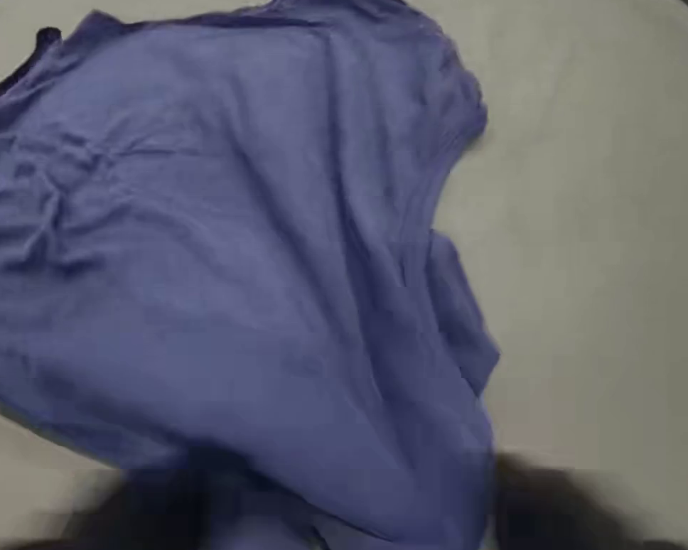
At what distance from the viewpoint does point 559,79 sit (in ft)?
0.999

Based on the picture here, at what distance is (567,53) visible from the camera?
33.2cm

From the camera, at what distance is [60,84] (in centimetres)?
32.8

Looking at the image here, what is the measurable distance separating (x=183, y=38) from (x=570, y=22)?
17.54 inches

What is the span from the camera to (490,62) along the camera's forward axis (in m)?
0.309

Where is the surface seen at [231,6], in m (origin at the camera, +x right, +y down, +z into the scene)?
(-0.125, -0.300, 0.377)

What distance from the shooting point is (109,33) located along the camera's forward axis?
350mm

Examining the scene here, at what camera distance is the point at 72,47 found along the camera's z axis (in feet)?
1.115

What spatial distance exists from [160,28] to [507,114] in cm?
35.1

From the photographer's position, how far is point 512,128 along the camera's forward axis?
0.926 ft

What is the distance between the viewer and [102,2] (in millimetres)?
449

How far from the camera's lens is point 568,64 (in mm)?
320

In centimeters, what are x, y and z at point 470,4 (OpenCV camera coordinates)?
(14.4, -31.3, 38.6)

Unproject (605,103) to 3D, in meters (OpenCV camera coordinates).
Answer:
(0.236, -0.158, 0.298)
